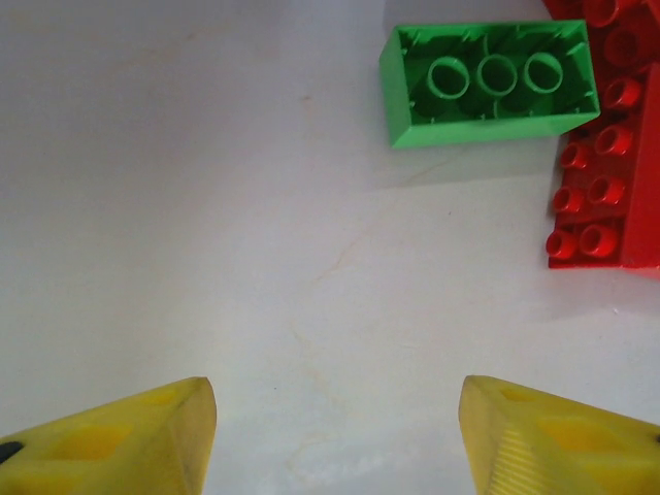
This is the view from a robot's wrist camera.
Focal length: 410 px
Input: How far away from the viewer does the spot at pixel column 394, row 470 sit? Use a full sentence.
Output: Looking through the camera, the spot at pixel column 394, row 470 is about 132 millimeters away.
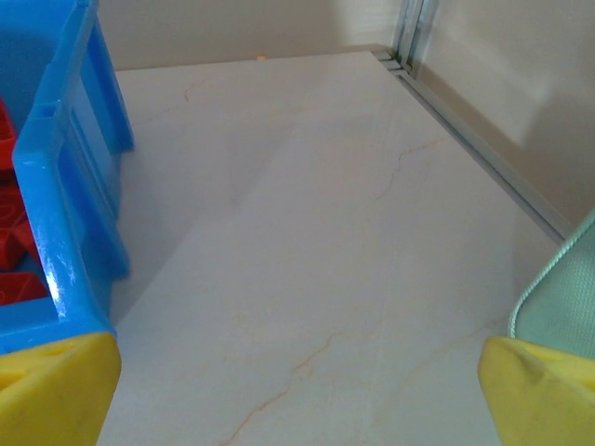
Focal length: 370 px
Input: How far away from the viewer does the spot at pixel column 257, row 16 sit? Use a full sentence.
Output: Looking through the camera, the spot at pixel column 257, row 16 is about 456 millimeters away.
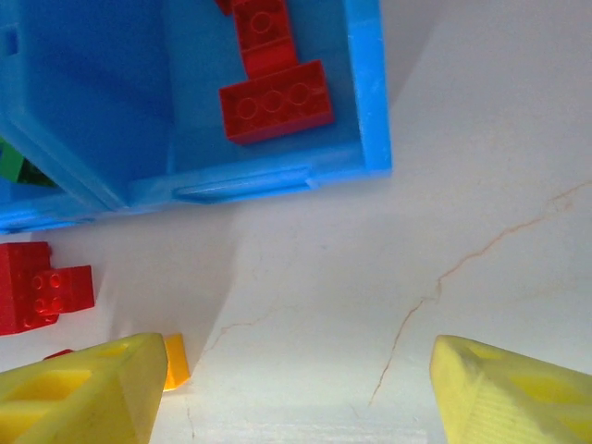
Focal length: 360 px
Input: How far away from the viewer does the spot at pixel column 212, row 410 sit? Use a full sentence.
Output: Looking through the camera, the spot at pixel column 212, row 410 is about 242 millimeters away.
